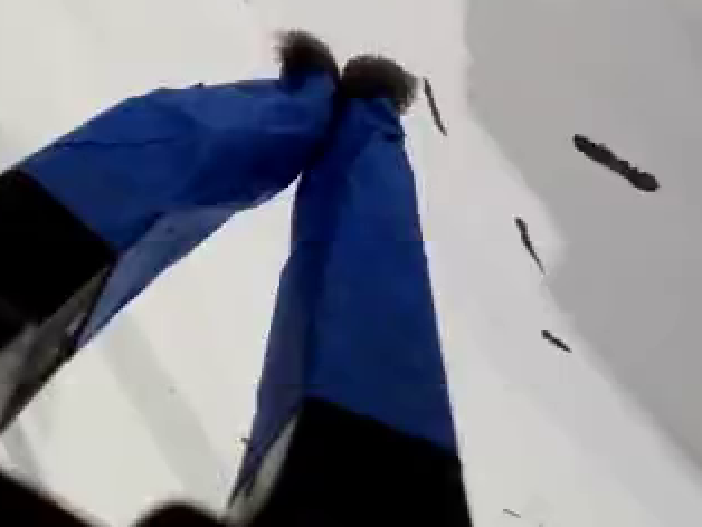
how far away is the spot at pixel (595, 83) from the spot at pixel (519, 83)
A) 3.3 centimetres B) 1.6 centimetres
B
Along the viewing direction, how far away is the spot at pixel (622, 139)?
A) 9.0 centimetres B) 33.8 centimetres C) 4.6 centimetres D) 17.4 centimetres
D
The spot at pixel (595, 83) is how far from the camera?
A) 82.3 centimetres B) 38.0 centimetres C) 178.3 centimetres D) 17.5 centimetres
D
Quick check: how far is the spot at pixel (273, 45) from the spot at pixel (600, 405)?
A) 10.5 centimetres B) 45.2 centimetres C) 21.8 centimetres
A
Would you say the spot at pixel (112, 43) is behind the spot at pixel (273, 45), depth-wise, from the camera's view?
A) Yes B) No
A
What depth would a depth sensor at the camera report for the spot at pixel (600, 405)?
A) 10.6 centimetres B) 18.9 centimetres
B
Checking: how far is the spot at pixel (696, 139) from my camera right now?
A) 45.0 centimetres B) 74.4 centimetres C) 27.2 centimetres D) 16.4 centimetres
D
